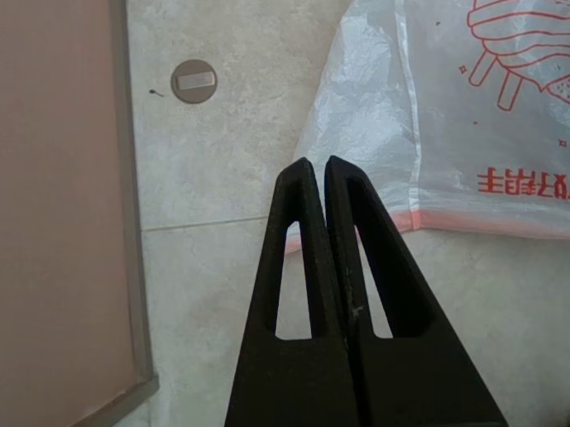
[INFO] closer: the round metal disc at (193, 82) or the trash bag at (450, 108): The trash bag.
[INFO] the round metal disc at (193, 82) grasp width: 2.3 inches.
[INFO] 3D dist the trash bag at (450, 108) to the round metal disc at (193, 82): 12.6 inches.
